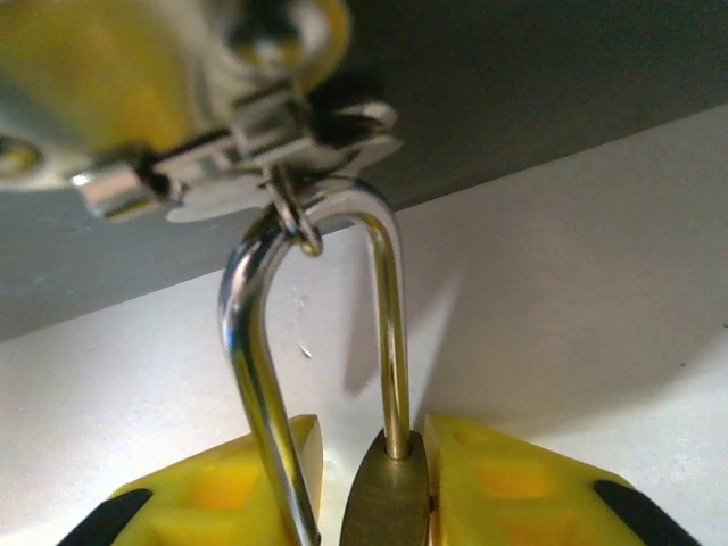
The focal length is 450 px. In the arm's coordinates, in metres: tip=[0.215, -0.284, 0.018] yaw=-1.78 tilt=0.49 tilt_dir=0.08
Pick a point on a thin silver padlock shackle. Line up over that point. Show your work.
Thin silver padlock shackle: pixel (266, 421)
Where the gripper would land: (372, 438)
Offset right in the picture ≈ -0.006 m
Offset up in the picture ≈ 0.016 m
Picture right, in the arm's axes = (cos(yaw), sin(yaw)) = (cos(-1.78), sin(-1.78)) = (-0.208, -0.978)
Picture up, in the arm's axes = (-sin(yaw), cos(yaw)) = (0.978, -0.208)
Move = offset right × picture right + offset up × picture up = -0.006 × (-0.208, -0.978) + 0.016 × (0.978, -0.208) = (0.017, 0.003) m
Target = tip + move = (0.215, -0.284) + (0.017, 0.003) = (0.232, -0.281) m
Distance to move = √(0.017² + 0.003²) = 0.017 m
Lined up to begin with (within 0.02 m)? 0.017 < 0.02, so yes
